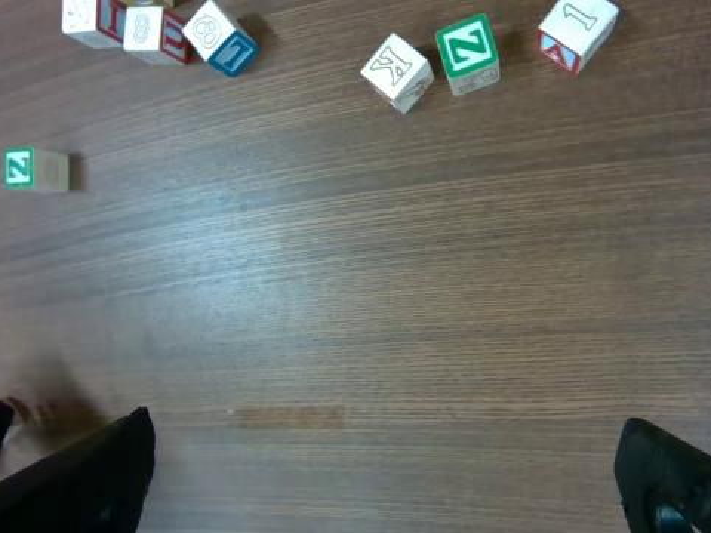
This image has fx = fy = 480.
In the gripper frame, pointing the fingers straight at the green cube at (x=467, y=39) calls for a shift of 4.5 cm to the right and 7.5 cm up.
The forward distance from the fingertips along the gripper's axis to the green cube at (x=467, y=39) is 22.7 cm.
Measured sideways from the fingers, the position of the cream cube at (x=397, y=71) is 0.6 cm to the right.
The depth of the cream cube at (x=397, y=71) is 28.0 cm.
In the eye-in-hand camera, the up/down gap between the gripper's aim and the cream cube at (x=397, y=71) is 5.8 cm up.
